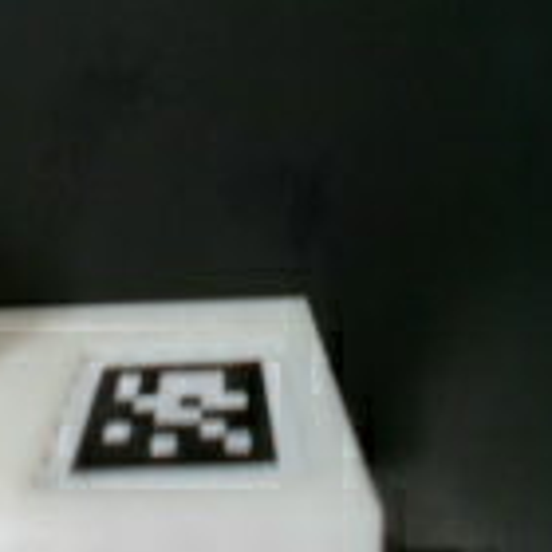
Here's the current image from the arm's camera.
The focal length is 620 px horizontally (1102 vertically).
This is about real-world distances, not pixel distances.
Going straight from pixel (514,61) to pixel (329,163) covers 3 cm.
Pixel (329,163) is at a depth of 9 cm.
From the viewpoint of this photo, pixel (313,242) is 10 cm away.
Pixel (222,21) is at a depth of 9 cm.
Going straight from pixel (329,313) to pixel (222,21) covers 3 cm.
The z-distance from the camera to pixel (254,348) is 8 cm.
The camera sees pixel (128,104) at a depth of 9 cm.
